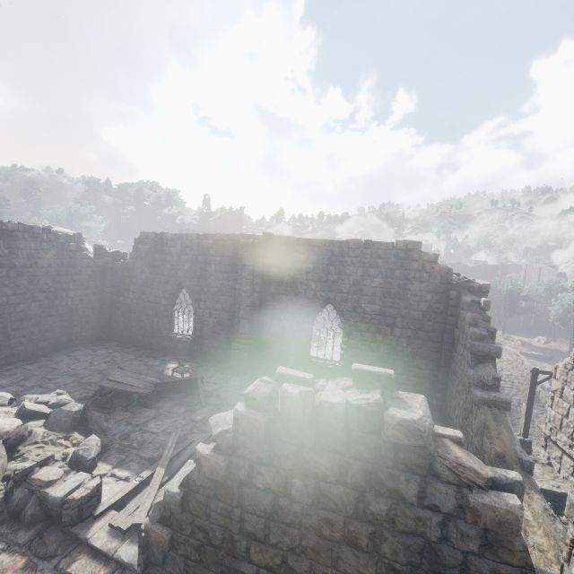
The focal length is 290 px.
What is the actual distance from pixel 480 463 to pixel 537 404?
917 inches

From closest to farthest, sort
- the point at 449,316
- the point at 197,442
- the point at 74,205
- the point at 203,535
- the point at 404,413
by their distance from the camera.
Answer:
the point at 404,413
the point at 203,535
the point at 197,442
the point at 449,316
the point at 74,205

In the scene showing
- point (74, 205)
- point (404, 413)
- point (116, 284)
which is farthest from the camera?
point (74, 205)

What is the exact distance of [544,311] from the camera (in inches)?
1753

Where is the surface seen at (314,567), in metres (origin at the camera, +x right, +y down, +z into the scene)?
(0.39, 3.98, 4.07)

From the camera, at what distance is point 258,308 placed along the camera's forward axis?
14.3m

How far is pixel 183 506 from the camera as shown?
4668 mm

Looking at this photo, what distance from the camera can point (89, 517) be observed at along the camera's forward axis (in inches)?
236

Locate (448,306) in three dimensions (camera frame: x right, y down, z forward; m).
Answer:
(6.62, 0.79, 11.73)

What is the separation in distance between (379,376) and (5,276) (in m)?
16.6

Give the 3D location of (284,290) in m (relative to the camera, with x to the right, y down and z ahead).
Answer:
(-0.11, 0.15, 14.15)

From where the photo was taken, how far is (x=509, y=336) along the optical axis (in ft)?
144

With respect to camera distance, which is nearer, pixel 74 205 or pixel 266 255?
pixel 266 255

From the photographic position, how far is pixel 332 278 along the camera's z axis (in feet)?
43.8

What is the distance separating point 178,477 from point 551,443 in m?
14.8

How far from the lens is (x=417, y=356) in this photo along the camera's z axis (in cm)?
1244

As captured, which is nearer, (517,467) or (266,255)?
(517,467)

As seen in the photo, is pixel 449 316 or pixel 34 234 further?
pixel 34 234

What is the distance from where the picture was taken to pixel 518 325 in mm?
51781

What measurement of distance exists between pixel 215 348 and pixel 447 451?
13465 millimetres

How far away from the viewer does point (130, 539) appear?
18.4 ft

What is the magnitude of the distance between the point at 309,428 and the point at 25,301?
16.2 meters

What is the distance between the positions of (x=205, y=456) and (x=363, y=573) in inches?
105
